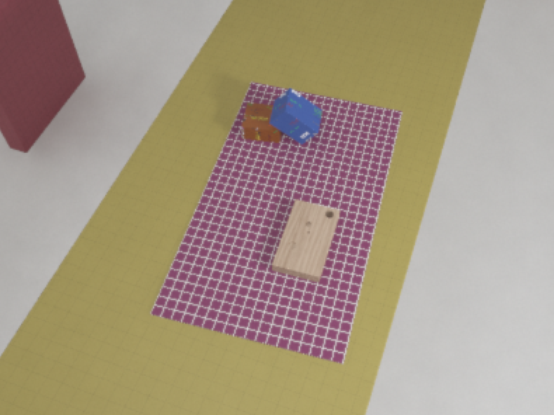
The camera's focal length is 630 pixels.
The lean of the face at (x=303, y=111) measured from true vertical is 52°.
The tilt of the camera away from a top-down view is 35°.
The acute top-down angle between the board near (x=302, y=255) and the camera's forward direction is 19°.
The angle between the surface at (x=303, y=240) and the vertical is 90°.
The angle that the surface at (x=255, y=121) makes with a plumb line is 88°.
